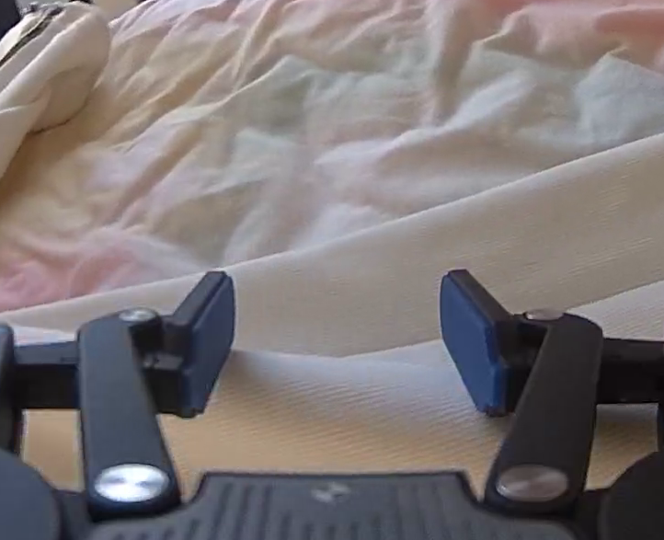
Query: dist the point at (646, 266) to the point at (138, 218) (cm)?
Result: 22.9
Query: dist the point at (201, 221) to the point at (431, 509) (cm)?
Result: 26.4
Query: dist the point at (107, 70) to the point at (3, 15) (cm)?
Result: 52.9
